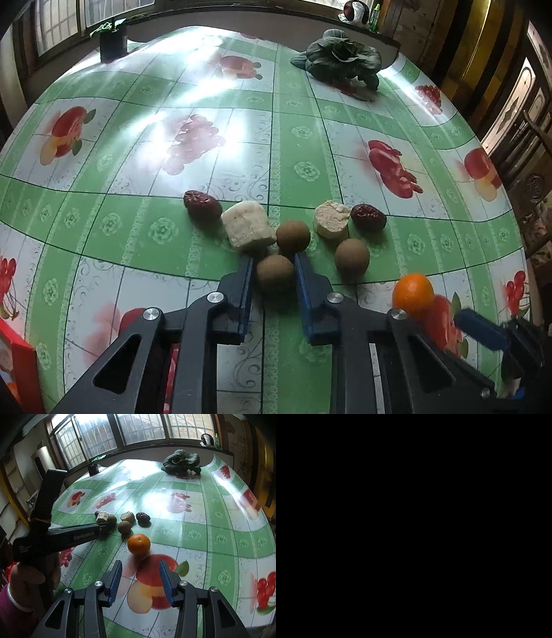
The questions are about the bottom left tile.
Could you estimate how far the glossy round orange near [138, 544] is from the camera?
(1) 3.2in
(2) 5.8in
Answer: (2) 5.8in
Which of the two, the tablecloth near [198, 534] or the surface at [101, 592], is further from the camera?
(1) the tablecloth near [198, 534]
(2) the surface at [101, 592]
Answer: (1) the tablecloth near [198, 534]
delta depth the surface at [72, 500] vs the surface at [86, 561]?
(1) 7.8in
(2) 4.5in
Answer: (1) 7.8in
